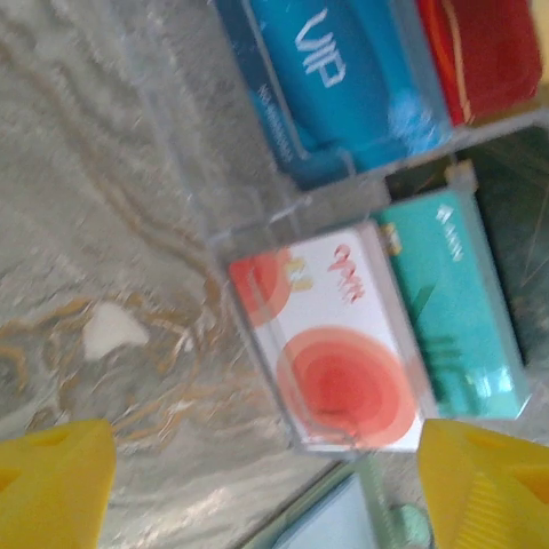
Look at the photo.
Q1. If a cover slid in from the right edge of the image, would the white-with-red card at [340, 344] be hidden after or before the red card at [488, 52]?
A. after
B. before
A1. A

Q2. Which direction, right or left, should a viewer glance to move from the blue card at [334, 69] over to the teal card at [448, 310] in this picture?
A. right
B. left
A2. A

